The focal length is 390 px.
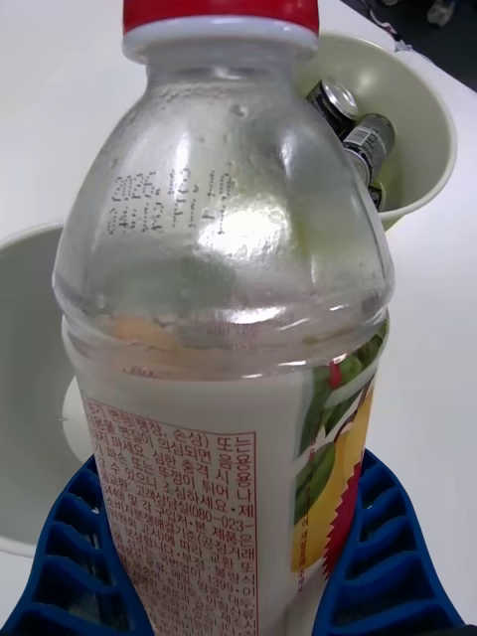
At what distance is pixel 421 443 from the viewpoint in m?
0.47

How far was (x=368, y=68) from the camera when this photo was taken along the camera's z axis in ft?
1.25

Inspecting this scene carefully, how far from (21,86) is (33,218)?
9.17 inches

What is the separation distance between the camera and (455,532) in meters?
0.44

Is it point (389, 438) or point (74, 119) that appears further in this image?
point (74, 119)

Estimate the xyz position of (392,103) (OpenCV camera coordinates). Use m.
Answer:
(0.155, -0.217, 0.388)

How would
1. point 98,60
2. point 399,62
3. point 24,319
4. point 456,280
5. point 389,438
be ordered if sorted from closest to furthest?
point 24,319 → point 399,62 → point 389,438 → point 456,280 → point 98,60

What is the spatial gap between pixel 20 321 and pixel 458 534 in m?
0.51

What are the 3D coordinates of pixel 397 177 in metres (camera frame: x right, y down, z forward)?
(0.165, -0.146, 0.397)

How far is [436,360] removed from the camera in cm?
51.0

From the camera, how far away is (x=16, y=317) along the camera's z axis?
31.8 cm

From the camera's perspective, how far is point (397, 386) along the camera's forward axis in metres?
0.49

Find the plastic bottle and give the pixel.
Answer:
(224, 328)

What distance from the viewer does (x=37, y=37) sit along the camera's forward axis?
61.1 centimetres

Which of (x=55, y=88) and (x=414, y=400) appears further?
(x=55, y=88)

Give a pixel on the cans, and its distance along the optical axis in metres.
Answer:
(352, 124), 0.384 metres

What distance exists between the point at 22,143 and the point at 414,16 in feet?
8.33

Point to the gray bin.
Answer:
(24, 397)

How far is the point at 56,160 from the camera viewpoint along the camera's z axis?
21.22 inches

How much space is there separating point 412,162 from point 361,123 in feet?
0.21
